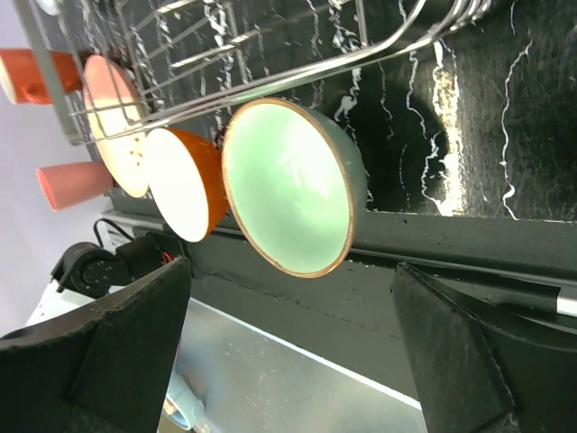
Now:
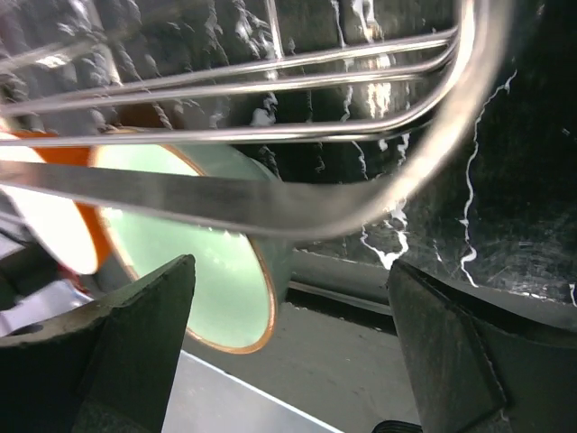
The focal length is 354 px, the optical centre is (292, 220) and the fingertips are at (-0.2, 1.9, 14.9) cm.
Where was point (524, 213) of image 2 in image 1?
[548, 148]
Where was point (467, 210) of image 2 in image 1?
[504, 153]
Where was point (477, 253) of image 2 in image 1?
[515, 188]
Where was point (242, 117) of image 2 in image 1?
[332, 105]
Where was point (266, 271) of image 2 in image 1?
[350, 192]
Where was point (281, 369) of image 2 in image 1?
[350, 332]
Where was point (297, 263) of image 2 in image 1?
[369, 229]
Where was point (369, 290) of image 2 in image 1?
[427, 247]
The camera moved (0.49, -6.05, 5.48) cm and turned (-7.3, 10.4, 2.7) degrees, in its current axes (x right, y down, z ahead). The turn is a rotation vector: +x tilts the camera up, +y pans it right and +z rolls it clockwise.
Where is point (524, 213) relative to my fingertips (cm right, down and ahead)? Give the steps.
In image 1: (548, 148)
Lens distortion: small
With the camera's turn undone = (548, 148) rotated by (7.3, -10.4, -2.7) degrees = (463, 100)
Disparity in y = 100 - 213 = -113 px
Pixels from centre = 100 - 220 = -120 px
Depth = (focal length * move down - pixels from centre * move ahead) / disparity = (354 * (-6.05) - (-120) * 5.48) / (-113) = (-2141.7 - (-657.6)) / (-113) = -1484.1 / (-113) = 13.1 cm
Right of the camera = (x - centre x) * depth / focal length = (524 - 292) * 13.1 / 354 = 8.6 cm
Down from the camera = (y - centre y) * depth / focal length = (213 - 220) * 13.1 / 354 = -0.3 cm
From the fingertips = (right, down, depth) - fingertips = (8.6, -0.3, 13.1) - (-0.2, 1.9, 14.9) = (8.8, -2.2, -1.8) cm
Would closing now pinch that exact spot? no
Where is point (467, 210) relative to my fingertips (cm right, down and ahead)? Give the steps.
In image 1: (504, 153)
Lens distortion: small
With the camera's turn undone = (504, 153) rotated by (7.3, -10.4, -2.7) degrees = (426, 105)
Disparity in y = 105 - 210 = -105 px
Pixels from centre = 105 - 220 = -115 px
Depth = (focal length * move down - pixels from centre * move ahead) / disparity = (354 * (-6.05) - (-115) * 5.48) / (-105) = (-2141.7 - (-630.2)) / (-105) = -1511.5 / (-105) = 14.4 cm
Right of the camera = (x - centre x) * depth / focal length = (467 - 292) * 14.4 / 354 = 7.1 cm
Down from the camera = (y - centre y) * depth / focal length = (210 - 220) * 14.4 / 354 = -0.4 cm
From the fingertips = (right, down, depth) - fingertips = (7.1, -0.4, 14.4) - (-0.2, 1.9, 14.9) = (7.3, -2.3, -0.5) cm
Would closing now pinch that exact spot? no
